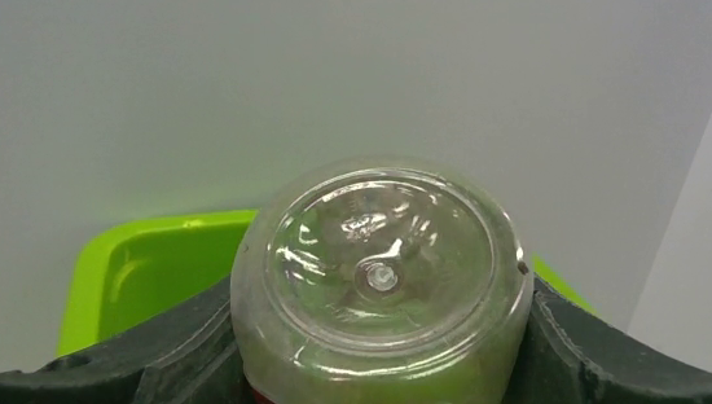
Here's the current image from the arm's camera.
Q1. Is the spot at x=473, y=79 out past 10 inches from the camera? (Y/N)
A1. Y

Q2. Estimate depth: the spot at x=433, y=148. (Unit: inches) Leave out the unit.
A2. 19.3

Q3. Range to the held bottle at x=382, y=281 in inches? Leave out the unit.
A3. 3.9

